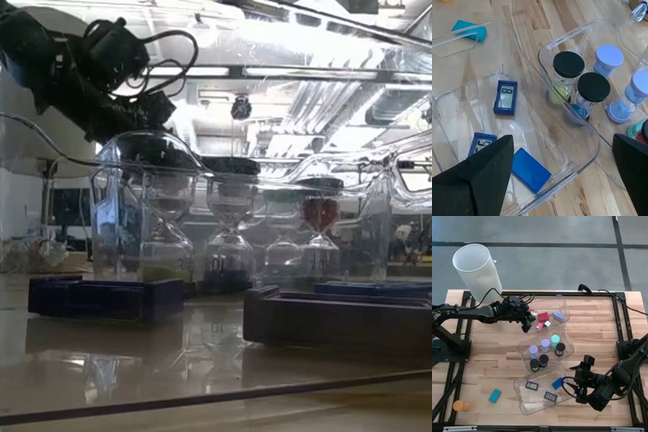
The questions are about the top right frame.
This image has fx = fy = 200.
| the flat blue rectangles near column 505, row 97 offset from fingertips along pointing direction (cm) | 23 |
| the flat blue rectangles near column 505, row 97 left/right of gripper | left |
